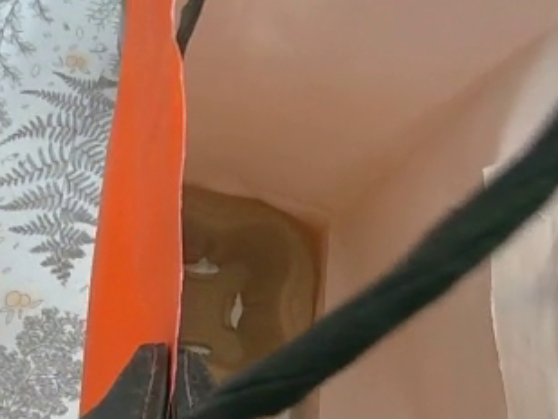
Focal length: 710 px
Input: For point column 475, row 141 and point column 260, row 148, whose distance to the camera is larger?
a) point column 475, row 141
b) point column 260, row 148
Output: b
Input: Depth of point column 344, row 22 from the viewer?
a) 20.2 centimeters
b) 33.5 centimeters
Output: b
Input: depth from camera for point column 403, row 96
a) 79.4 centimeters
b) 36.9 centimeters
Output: b
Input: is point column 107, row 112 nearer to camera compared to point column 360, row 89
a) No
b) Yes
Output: a
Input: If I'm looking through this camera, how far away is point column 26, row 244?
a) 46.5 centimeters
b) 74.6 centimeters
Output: a
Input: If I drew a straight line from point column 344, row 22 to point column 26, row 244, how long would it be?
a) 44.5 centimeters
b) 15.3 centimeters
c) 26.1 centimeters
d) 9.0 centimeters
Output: c
